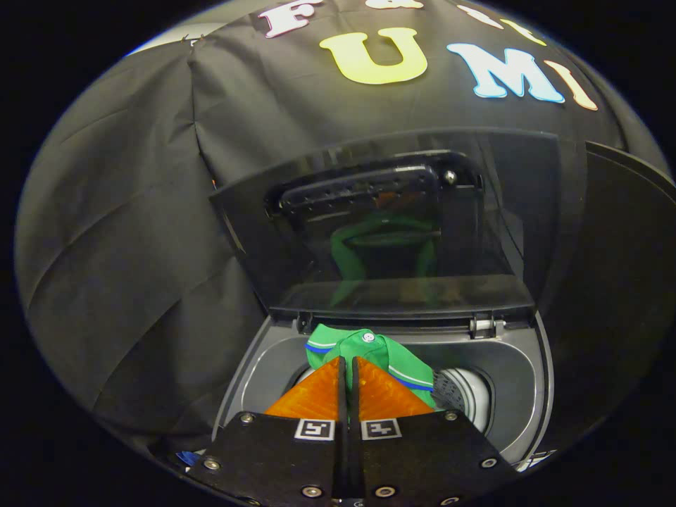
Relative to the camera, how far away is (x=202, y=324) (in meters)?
0.60

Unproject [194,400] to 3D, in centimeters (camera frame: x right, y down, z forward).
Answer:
(-50.0, 55.2, 50.1)

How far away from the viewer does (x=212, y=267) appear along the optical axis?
643 millimetres

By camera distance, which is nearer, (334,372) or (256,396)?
(334,372)

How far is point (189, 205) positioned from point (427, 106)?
78.8 centimetres

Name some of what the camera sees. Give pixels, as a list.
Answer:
- grey top-loading washing machine [515,381]

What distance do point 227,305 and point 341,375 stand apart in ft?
2.21

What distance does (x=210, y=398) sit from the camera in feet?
1.80

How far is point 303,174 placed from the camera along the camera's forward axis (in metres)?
0.20

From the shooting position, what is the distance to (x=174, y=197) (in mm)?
533

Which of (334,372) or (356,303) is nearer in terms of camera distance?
(334,372)

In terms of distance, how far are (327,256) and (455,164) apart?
167 mm

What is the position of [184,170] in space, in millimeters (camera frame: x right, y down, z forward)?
(-472, -292, 544)

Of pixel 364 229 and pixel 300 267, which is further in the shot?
pixel 300 267

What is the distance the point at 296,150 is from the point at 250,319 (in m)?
0.66

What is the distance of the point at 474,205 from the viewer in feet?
0.56

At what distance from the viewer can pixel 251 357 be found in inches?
11.09

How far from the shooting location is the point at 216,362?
23.99 inches
